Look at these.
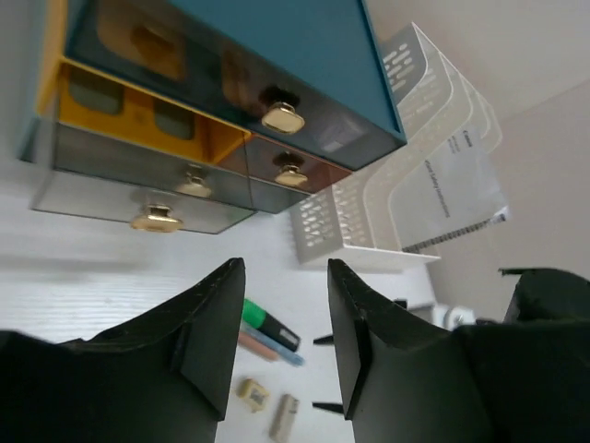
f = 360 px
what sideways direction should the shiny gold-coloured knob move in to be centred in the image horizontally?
right
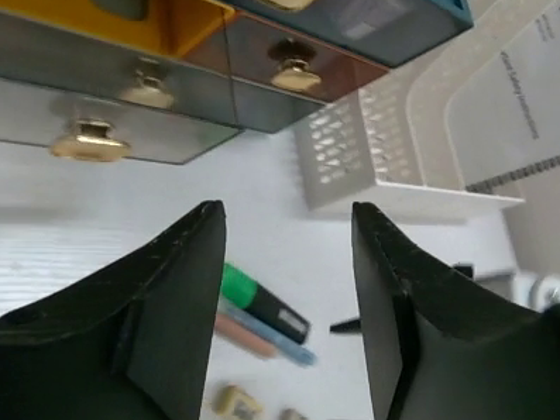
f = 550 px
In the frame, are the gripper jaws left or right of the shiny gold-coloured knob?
right
